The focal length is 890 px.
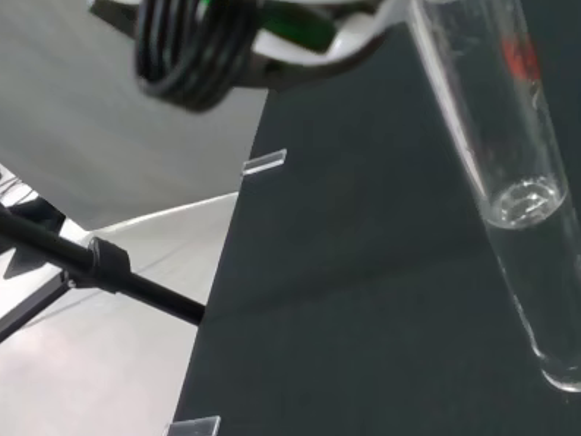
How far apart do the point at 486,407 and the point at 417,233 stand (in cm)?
16.6

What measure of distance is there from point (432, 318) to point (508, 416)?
95 mm

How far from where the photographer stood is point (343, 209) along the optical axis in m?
0.709

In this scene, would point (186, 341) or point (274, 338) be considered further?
point (186, 341)

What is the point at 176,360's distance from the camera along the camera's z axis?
1954 mm

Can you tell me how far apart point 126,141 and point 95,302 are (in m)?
0.546

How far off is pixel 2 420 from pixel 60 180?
60.1 centimetres

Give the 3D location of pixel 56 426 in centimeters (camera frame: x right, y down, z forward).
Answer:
(-53.0, 47.3, 199.1)

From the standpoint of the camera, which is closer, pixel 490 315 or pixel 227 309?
pixel 490 315

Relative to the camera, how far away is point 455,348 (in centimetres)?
55.5

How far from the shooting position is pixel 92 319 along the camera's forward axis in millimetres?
2235

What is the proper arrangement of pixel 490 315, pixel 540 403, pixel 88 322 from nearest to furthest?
pixel 540 403
pixel 490 315
pixel 88 322

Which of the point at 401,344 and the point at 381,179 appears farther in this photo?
the point at 381,179

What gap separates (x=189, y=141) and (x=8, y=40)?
428 mm

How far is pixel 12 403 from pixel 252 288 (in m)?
1.638

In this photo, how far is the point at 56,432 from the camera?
1.978m

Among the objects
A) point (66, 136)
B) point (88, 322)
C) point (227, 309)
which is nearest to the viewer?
point (227, 309)

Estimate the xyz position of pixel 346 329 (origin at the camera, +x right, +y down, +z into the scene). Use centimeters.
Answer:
(3.8, 7.7, 61.2)

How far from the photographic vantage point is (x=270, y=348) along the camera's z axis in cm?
63.4

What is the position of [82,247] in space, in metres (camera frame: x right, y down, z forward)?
(-0.161, 0.023, 0.686)

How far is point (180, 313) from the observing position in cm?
73.1

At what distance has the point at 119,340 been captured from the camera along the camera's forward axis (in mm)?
2117

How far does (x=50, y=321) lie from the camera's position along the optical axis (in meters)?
2.324
